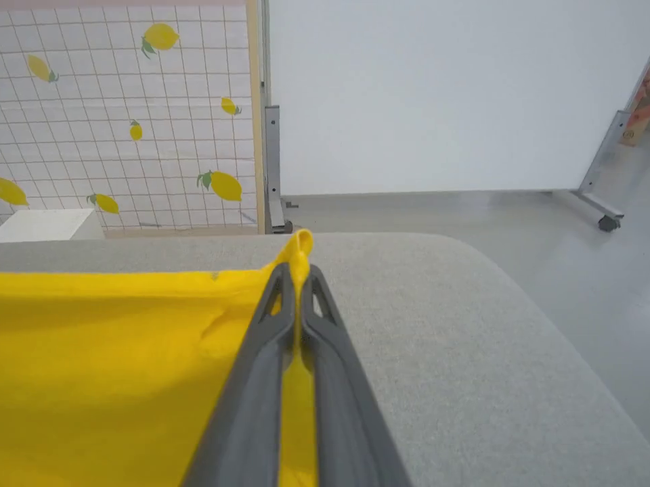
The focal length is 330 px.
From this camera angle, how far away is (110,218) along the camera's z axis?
2.952 feet

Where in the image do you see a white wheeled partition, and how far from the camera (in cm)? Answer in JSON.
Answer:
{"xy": [447, 95], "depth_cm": 102.9}

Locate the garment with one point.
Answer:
(22,366)

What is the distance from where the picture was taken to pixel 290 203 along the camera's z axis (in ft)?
4.041

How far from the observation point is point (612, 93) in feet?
3.617

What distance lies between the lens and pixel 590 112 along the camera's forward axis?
3.709 feet

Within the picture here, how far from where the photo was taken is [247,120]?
808mm

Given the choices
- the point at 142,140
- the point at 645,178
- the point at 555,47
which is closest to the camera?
the point at 142,140

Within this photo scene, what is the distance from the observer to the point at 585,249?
111.6 cm

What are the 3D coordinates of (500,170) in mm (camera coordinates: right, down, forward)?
(600, -250, 1214)

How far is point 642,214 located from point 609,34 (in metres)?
0.677

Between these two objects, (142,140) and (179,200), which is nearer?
(142,140)

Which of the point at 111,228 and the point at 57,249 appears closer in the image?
the point at 57,249

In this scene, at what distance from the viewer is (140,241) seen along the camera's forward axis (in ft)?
1.374

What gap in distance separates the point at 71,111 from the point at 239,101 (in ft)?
1.320

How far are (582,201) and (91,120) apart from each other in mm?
1664

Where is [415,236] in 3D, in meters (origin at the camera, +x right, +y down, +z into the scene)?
(0.131, -0.010, 0.506)

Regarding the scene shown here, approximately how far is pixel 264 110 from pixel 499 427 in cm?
89.0

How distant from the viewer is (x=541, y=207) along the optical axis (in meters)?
1.340
